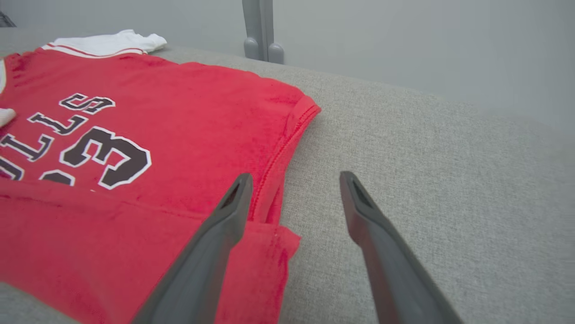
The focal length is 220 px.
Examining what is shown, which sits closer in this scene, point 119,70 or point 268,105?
point 268,105

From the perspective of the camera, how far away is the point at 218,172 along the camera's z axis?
0.181 m

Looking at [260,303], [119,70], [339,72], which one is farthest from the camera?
[339,72]

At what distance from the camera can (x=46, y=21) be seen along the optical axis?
28.61 inches

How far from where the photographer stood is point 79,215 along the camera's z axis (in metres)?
0.152

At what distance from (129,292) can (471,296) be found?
217 mm

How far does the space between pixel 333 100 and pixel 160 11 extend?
2.023 feet

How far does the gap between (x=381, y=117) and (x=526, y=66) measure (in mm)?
459

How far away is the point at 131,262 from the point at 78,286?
0.112 ft

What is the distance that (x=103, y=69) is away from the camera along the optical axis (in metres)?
0.266

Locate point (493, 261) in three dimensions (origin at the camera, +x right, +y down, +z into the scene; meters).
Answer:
(0.152, 0.073, 0.157)

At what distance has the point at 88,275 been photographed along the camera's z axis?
0.432 feet

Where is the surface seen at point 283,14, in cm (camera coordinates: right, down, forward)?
(-0.8, -33.6, 49.9)

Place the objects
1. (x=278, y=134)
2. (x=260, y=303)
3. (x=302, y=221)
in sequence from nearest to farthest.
(x=260, y=303), (x=302, y=221), (x=278, y=134)

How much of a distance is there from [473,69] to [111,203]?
657 millimetres

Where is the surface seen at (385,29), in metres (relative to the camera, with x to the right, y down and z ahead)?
(0.207, -0.280, 0.461)

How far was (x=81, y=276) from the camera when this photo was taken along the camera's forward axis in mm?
131

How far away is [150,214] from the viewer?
5.97 inches

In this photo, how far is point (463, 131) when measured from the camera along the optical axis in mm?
235

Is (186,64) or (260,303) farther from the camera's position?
(186,64)

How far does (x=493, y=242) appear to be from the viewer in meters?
0.165

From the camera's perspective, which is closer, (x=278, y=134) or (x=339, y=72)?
(x=278, y=134)

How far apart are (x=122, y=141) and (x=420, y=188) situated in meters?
0.266
